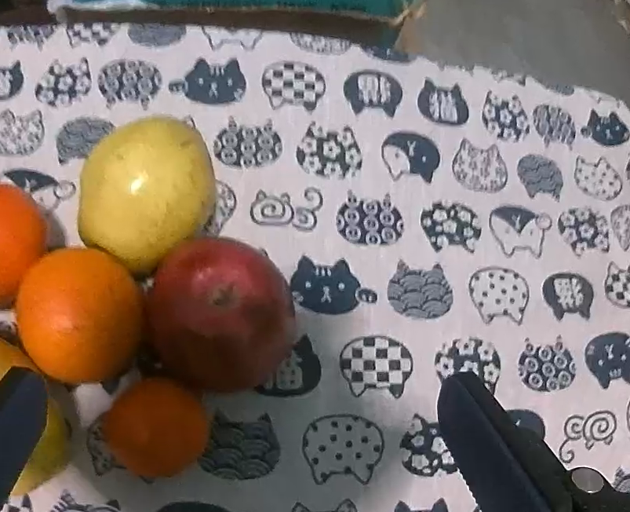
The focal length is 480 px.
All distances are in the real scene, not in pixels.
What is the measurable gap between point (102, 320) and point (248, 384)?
67mm

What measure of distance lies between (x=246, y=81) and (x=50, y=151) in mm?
131

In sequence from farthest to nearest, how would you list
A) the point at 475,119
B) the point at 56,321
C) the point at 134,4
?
the point at 134,4 > the point at 475,119 > the point at 56,321

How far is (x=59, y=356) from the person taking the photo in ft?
0.579

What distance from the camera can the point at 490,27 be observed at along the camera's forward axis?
1031 mm

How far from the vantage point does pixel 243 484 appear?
0.680ft

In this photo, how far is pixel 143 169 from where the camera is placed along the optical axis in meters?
0.204

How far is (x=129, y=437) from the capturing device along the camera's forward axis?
17.9 centimetres

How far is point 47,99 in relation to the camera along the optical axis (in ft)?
0.875

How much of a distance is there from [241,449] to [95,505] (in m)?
0.075

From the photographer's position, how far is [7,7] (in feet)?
2.085

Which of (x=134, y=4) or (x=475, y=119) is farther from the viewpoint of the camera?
(x=134, y=4)

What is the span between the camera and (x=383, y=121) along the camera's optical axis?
0.301 metres

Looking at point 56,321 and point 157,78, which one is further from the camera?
point 157,78

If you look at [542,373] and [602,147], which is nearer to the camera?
[542,373]

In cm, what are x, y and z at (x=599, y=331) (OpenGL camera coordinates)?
(18.4, -4.9, -27.0)

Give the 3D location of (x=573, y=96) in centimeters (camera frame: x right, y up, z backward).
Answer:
(21.3, 12.3, -33.5)

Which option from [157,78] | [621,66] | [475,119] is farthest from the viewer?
[621,66]

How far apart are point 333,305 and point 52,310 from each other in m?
0.142

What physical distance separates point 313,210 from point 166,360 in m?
0.125

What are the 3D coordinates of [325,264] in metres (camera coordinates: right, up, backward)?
(0.006, -0.004, -0.267)

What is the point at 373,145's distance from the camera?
0.298 meters

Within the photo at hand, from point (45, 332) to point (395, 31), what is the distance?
1.462 ft
